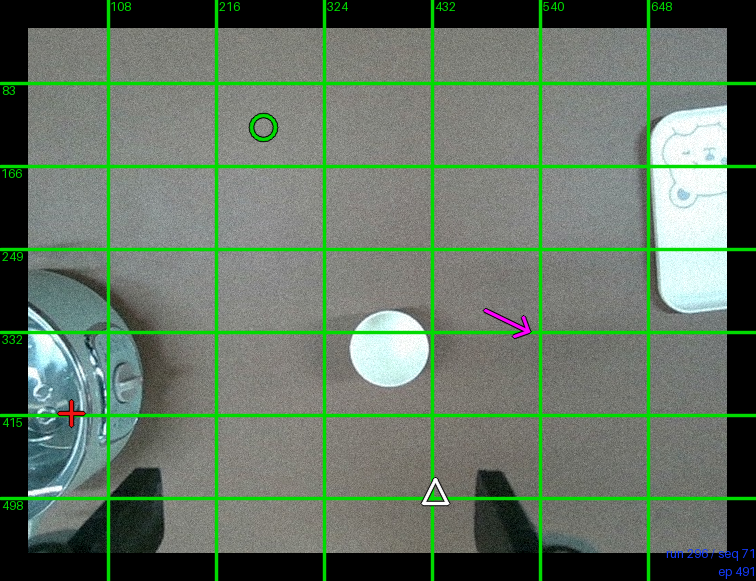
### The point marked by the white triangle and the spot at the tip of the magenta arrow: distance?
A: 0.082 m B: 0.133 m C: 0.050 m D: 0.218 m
D

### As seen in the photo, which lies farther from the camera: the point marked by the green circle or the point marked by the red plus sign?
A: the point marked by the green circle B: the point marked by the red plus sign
A

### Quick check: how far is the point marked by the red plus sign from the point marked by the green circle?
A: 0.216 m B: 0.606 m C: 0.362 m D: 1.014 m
C

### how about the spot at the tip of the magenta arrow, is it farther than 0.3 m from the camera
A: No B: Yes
B

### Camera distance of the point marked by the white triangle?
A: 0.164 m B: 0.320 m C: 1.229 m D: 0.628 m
D

